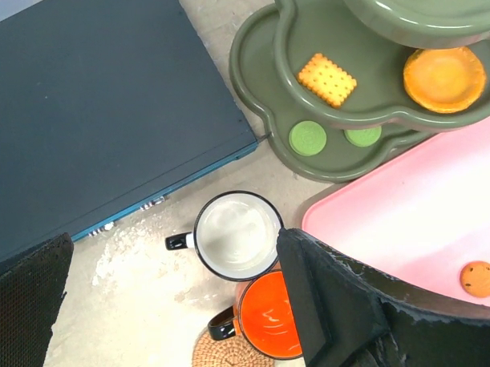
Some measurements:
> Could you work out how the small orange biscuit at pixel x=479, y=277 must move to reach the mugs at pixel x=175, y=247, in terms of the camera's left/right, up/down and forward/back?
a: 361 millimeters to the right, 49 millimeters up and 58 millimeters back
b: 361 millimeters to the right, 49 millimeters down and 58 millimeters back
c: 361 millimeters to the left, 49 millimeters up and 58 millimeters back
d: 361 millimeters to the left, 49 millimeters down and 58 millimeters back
c
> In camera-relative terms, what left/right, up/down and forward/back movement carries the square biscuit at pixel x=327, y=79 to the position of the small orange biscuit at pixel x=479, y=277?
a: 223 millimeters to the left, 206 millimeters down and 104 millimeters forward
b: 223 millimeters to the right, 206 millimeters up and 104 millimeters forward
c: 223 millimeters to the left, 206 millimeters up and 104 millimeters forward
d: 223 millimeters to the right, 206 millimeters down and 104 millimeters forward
d
